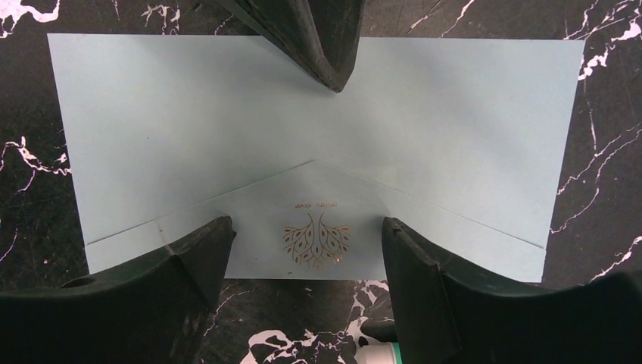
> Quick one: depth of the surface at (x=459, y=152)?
14.5cm
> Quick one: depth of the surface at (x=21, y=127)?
14.2cm
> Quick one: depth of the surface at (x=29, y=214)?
15.3cm
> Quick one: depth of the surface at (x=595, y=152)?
14.6cm
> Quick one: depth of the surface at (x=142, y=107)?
14.0cm
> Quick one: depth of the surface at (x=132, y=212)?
15.2cm
